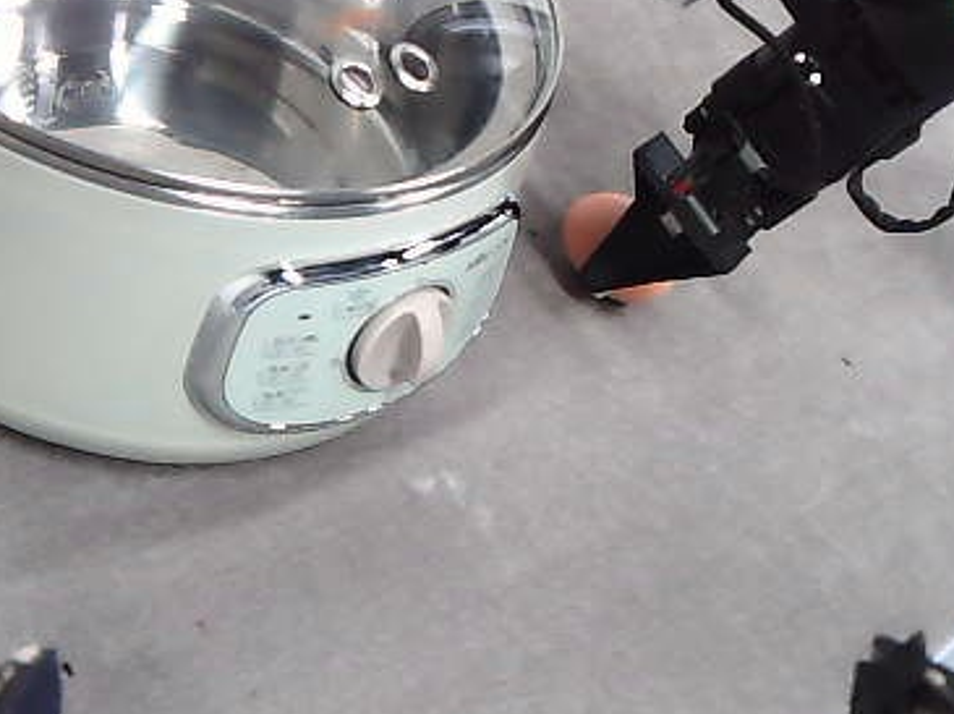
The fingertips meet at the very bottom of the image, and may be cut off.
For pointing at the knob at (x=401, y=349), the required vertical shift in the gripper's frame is down.
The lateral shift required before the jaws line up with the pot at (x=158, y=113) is 12 cm left.
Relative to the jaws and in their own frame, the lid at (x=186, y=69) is 11 cm left, 5 cm up and 38 cm forward.
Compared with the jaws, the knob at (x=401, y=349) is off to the left.
